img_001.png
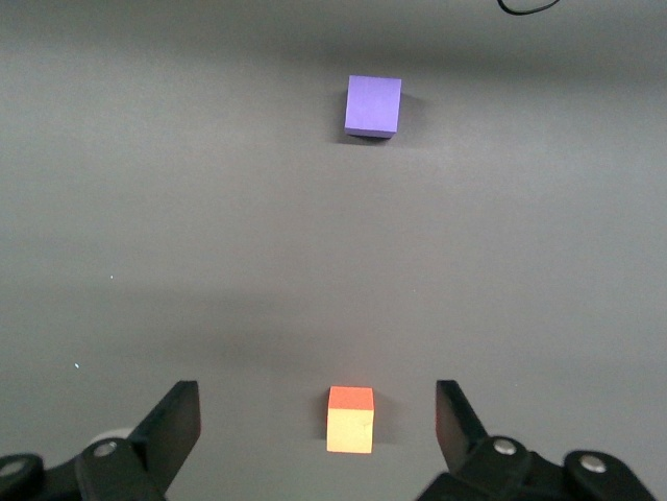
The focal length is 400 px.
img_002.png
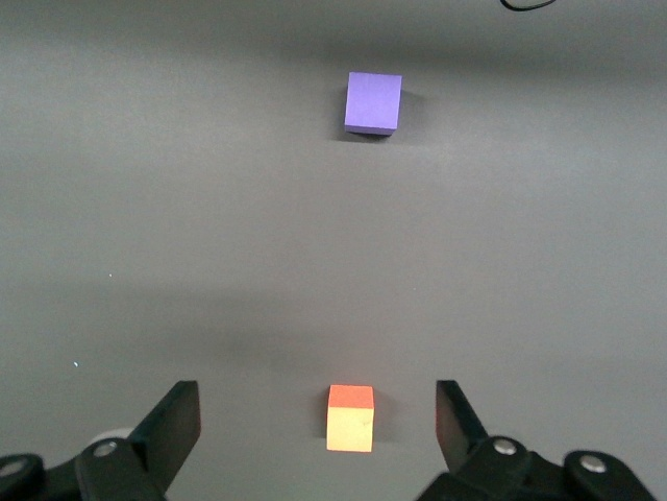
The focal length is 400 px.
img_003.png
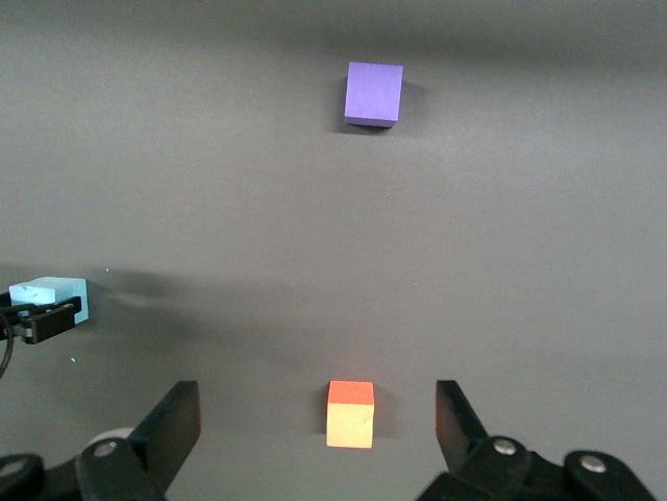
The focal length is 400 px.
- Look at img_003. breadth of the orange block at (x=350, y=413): 0.061 metres.
